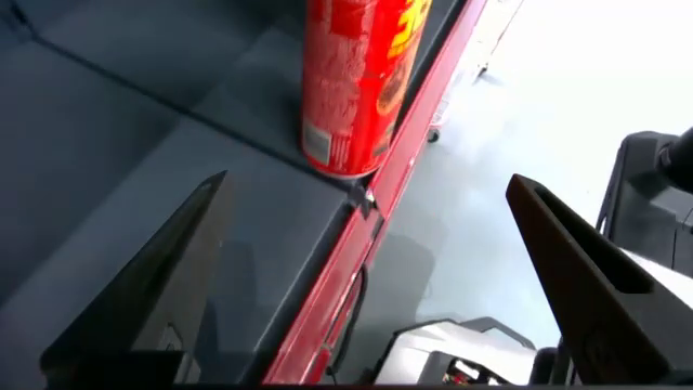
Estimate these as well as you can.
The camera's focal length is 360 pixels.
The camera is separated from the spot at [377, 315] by 1132 mm.
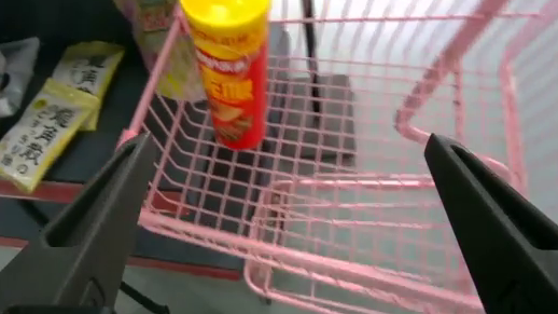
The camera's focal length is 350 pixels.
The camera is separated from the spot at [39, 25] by 665 mm.
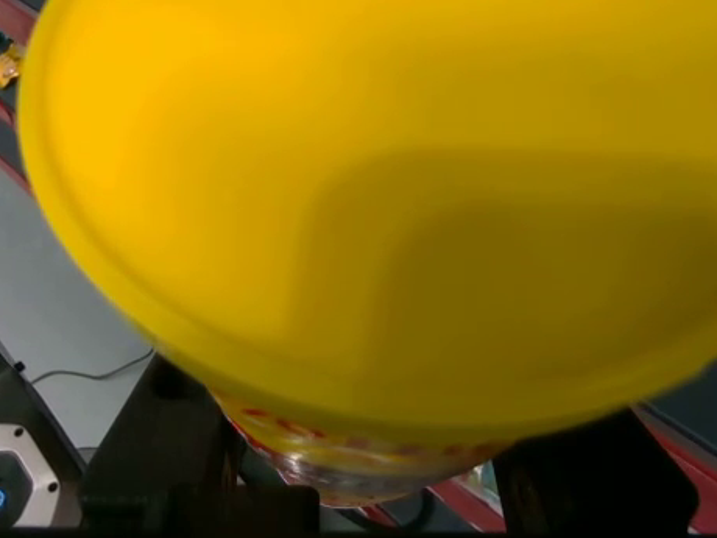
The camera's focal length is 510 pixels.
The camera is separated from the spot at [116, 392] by 1223 mm.
